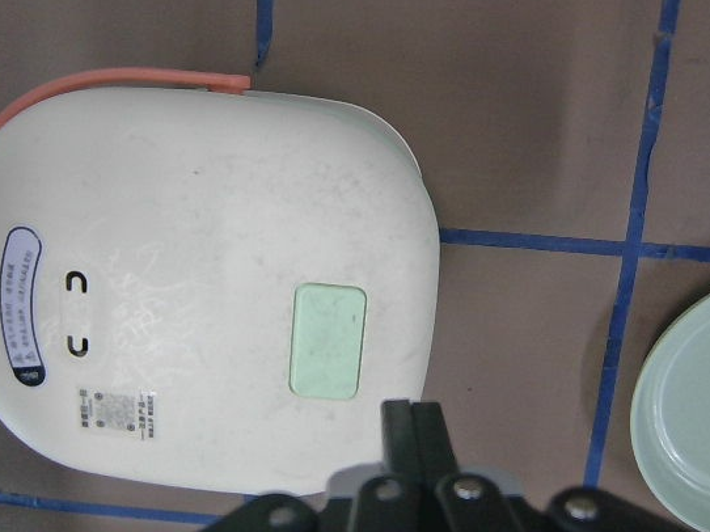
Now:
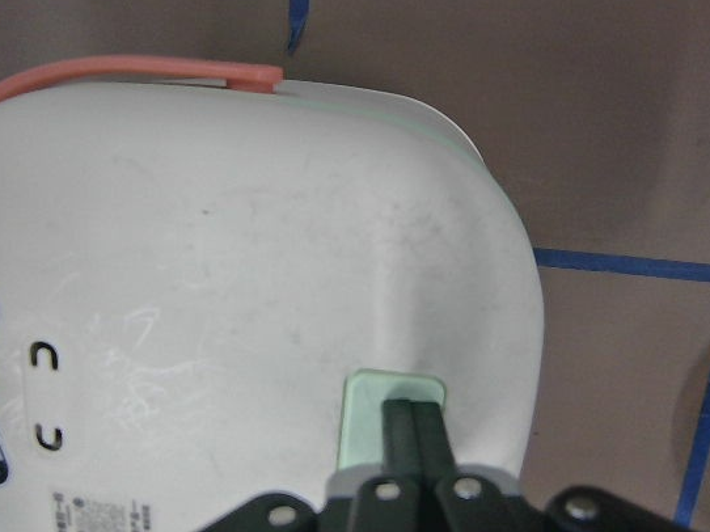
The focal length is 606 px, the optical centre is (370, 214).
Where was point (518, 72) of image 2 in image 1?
[442, 85]
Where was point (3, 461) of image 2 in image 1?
[41, 366]
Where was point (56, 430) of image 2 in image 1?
[84, 339]
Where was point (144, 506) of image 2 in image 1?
[149, 396]
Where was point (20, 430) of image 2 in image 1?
[56, 341]
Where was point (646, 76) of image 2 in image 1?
[544, 88]
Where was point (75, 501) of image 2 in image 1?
[96, 395]
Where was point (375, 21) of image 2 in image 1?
[326, 44]
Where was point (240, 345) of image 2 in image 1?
[220, 267]
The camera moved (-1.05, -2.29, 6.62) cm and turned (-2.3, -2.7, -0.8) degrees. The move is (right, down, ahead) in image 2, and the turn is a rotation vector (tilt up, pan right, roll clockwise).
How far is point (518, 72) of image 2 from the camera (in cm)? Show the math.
Same point in image 1: (442, 85)
Lens distortion: small
With the camera's turn undone = (442, 85) rotated by (2.3, 2.7, 0.8) degrees = (474, 60)
Parallax in x = 474 - 518 = -44 px
Pixels from centre = 474 - 370 = 104 px
Depth = (focal length * move right - pixels from centre * move ahead) / parallax = (606 * (-1.05) - 104 * 6.62) / (-44) = (-636.3 - 688.48) / (-44) = -1324.78 / (-44) = 30.1 cm
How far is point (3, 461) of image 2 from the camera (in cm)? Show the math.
Same point in image 1: (41, 366)
Lens distortion: small
With the camera's turn undone = (41, 366) rotated by (2.3, 2.7, 0.8) degrees = (78, 333)
Parallax in y = 333 - 461 = -128 px
Pixels from centre = 333 - 214 = 119 px
Depth = (focal length * move down - pixels from centre * move ahead) / parallax = (606 * (-2.29) - 119 * 6.62) / (-128) = (-1387.74 - 787.78) / (-128) = -2175.52 / (-128) = 17.0 cm
